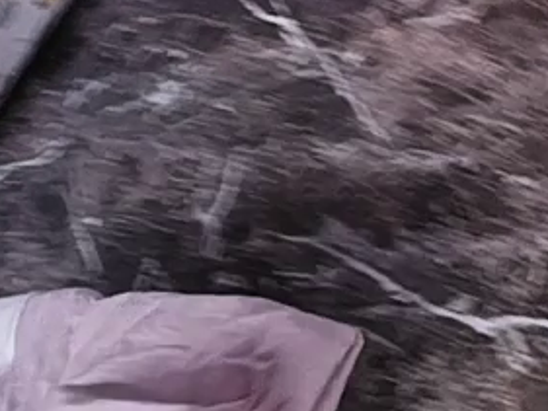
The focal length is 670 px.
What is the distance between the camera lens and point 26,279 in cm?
53.5

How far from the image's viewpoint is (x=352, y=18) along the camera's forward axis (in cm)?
41.2

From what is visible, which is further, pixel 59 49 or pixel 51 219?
pixel 59 49

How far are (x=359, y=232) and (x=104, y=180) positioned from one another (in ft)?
0.75

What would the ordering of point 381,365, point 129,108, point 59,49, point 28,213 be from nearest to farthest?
point 381,365
point 129,108
point 28,213
point 59,49

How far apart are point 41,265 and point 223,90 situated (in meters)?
0.21

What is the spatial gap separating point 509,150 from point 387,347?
0.394ft

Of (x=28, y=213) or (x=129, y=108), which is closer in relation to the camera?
(x=129, y=108)

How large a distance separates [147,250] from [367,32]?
0.689ft

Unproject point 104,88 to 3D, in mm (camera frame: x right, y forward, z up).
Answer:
(-141, 541, 98)

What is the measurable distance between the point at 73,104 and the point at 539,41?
391 mm

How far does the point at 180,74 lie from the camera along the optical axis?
0.49m

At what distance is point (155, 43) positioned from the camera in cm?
51.8

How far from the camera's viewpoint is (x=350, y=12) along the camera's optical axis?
414 mm

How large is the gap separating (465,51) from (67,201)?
0.34 m

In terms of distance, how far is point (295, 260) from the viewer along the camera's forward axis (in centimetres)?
38.9

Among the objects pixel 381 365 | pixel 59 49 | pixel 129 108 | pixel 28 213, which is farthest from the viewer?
pixel 59 49

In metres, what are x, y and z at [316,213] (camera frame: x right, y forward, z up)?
(0.025, 0.389, -0.005)

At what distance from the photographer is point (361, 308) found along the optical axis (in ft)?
1.17

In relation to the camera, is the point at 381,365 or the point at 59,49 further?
the point at 59,49

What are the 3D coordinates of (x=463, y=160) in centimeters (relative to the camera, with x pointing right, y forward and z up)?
(10.1, 34.6, 2.3)

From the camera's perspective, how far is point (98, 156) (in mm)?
521

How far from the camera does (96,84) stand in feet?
1.80
